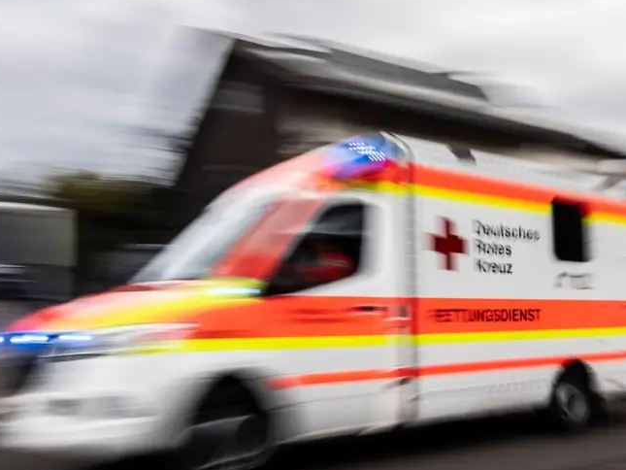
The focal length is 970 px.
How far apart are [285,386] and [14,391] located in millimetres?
1821

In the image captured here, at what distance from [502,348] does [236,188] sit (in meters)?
2.68

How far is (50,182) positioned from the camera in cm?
2447

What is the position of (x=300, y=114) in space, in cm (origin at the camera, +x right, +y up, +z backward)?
(-23, 234, -1905)

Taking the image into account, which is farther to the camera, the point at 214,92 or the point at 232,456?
the point at 214,92

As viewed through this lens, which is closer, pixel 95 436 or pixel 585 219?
pixel 95 436

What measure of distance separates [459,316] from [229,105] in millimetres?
17009

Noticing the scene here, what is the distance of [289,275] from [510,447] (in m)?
3.04

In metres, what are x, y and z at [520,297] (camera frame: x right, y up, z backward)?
(1.88, -0.56, -8.69)

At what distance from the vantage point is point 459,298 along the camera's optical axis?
26.6ft

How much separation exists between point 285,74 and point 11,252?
935 centimetres

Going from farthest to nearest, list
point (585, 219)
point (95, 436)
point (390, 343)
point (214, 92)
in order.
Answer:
point (214, 92), point (585, 219), point (390, 343), point (95, 436)

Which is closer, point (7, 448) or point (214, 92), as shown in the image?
point (7, 448)

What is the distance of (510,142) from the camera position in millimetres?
23100

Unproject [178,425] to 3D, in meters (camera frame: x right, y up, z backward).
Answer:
(-0.86, -1.22, -6.32)

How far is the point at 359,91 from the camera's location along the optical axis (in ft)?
64.6

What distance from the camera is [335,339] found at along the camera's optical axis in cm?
715

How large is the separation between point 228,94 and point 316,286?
17996 millimetres

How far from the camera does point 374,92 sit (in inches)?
792

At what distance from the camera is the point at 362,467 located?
7639 mm

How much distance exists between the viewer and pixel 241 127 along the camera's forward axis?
22643 mm

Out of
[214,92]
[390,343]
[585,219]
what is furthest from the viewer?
[214,92]

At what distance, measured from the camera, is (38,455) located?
701cm
